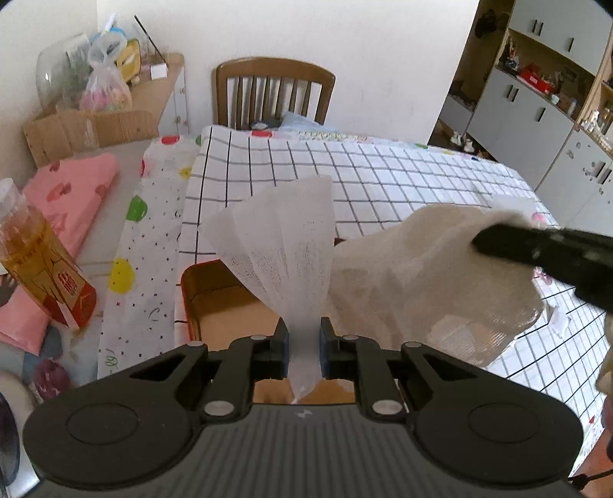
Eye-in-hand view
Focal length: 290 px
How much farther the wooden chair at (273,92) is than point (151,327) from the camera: 75.7 centimeters.
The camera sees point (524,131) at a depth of 172.7 centimeters.
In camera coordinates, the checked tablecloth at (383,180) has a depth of 51.2 centimeters.
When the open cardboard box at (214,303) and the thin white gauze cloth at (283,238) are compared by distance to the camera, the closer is the thin white gauze cloth.
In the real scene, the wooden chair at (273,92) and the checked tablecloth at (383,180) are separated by 79.1 centimeters, point to point.
